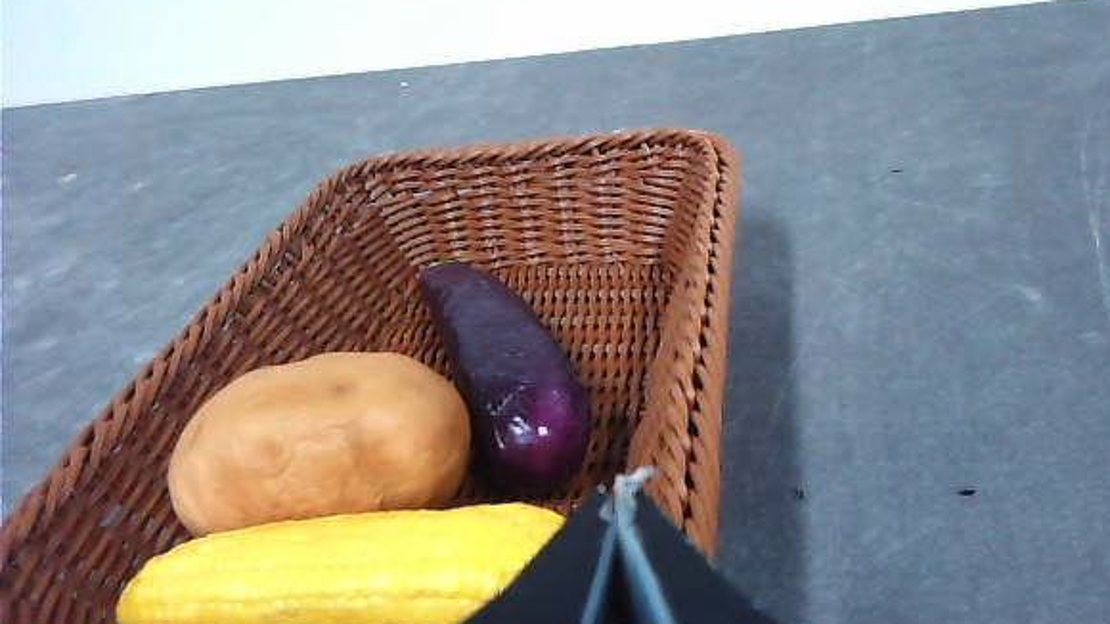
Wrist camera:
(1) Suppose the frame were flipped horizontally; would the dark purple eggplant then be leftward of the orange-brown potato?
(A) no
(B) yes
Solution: B
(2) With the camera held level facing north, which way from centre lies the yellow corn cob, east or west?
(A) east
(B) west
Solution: B
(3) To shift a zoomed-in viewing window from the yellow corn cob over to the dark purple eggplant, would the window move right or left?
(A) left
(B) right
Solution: B
